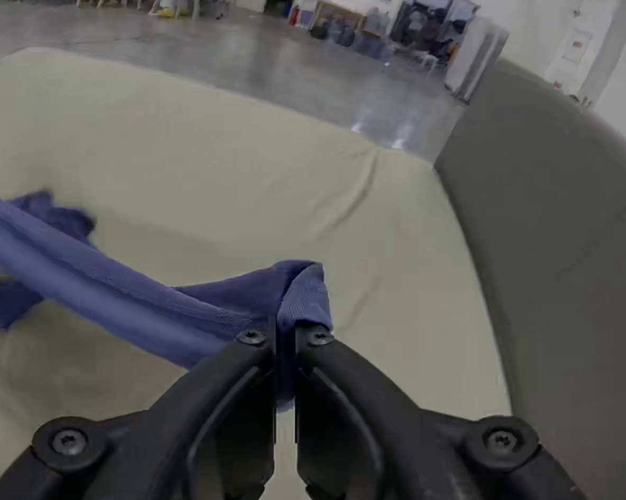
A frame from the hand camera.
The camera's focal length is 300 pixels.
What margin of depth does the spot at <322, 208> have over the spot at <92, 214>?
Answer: That's about 0.24 m.
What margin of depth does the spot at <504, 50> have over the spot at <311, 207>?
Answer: That's about 4.20 m.
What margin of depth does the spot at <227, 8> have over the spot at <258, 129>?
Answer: That's about 3.05 m.
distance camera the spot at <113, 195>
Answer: Looks like 0.51 m.
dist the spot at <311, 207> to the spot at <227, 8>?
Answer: It comes to 5.39 m.
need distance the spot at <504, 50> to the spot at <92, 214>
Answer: roughly 7.82 m
